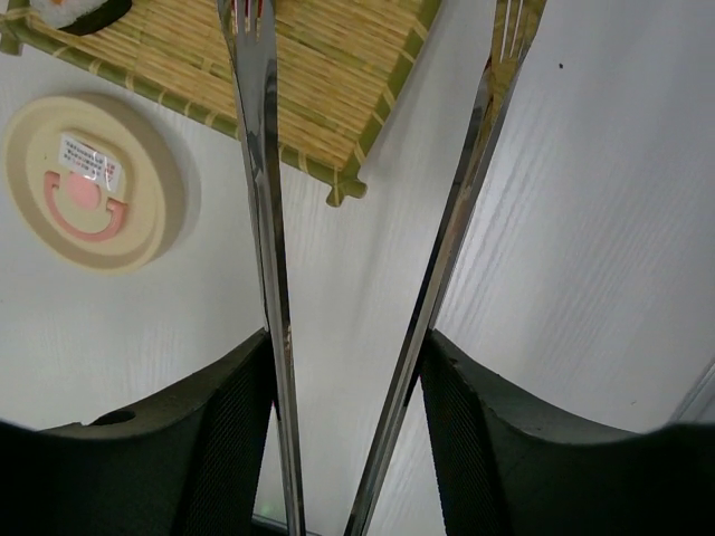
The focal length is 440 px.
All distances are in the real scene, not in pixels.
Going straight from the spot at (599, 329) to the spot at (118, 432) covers 0.28 m.
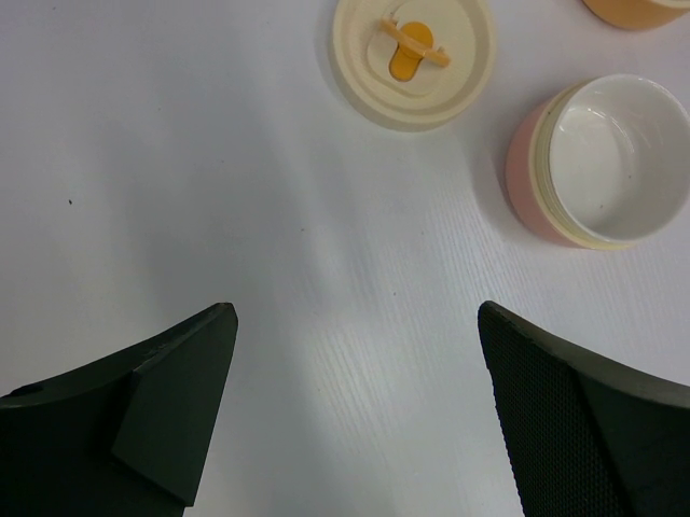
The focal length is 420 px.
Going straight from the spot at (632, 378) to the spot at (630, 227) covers 0.25 m.
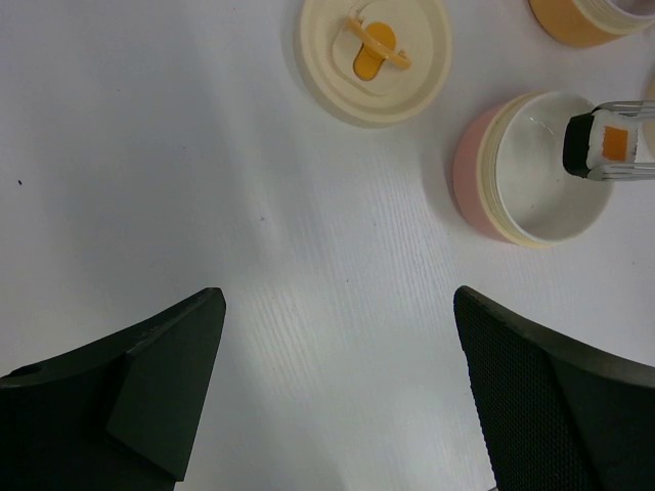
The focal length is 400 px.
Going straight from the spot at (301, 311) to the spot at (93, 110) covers 0.19 m.
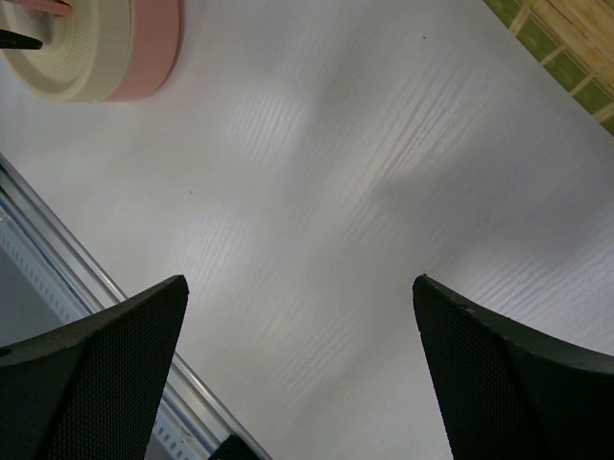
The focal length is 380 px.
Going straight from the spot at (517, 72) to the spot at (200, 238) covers 0.23 m.
